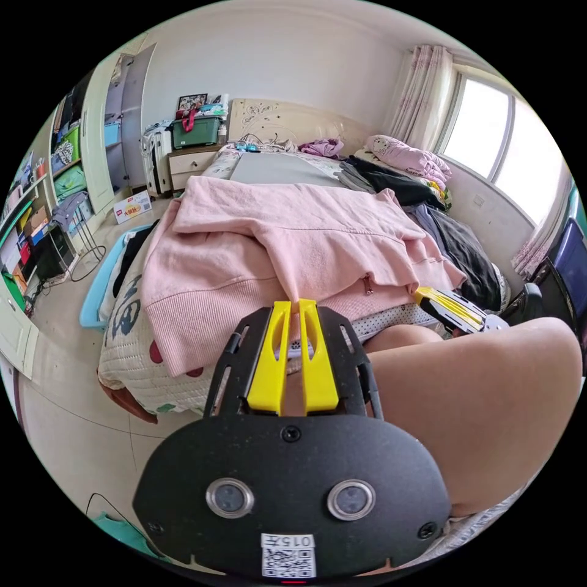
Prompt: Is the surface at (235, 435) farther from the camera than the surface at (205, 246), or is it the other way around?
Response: the surface at (205, 246)

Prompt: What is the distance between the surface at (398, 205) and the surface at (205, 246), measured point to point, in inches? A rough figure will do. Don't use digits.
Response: twenty-five inches

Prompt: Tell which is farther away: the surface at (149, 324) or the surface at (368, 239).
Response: the surface at (368, 239)

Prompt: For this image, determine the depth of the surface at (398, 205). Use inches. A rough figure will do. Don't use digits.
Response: twenty inches

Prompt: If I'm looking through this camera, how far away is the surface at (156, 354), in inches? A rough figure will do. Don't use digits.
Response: six inches

